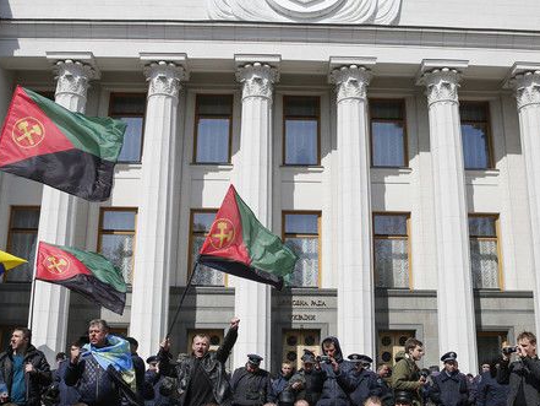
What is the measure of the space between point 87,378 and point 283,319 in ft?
34.5

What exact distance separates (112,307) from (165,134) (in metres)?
7.63

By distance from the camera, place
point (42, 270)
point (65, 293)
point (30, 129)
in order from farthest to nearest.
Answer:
point (65, 293), point (42, 270), point (30, 129)

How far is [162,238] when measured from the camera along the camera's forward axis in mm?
17333

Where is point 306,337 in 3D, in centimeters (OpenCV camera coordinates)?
(110, 404, 1791)

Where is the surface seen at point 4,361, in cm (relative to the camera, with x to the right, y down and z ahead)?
(-340, 203, 773)

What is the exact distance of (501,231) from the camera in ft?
62.5

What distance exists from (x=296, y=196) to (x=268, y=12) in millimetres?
5965

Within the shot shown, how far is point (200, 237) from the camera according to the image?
62.2 feet

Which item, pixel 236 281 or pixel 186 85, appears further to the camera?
pixel 186 85

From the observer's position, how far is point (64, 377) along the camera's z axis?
7839mm

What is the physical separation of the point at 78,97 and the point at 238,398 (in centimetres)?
1323

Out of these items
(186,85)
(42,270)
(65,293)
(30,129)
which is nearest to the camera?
(30,129)

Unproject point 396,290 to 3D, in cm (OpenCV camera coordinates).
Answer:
(384, 265, 1821)

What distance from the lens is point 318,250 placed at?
18834 millimetres

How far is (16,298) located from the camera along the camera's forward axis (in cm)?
1797

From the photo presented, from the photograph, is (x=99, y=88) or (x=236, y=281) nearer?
(x=236, y=281)

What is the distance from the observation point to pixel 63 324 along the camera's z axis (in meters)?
16.7

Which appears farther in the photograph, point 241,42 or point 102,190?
point 241,42

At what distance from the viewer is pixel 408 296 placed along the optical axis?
1810 cm

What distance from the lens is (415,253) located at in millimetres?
18741

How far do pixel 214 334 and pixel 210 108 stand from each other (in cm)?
763

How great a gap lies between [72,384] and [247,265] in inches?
137
